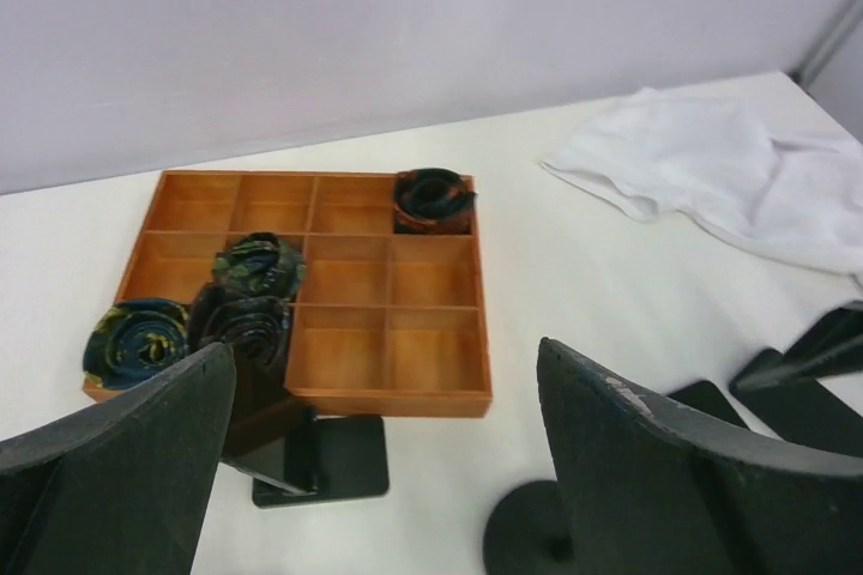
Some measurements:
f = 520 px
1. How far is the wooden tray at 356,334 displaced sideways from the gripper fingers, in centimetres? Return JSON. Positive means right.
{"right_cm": -3}
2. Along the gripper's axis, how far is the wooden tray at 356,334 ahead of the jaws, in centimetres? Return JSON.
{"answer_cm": 21}
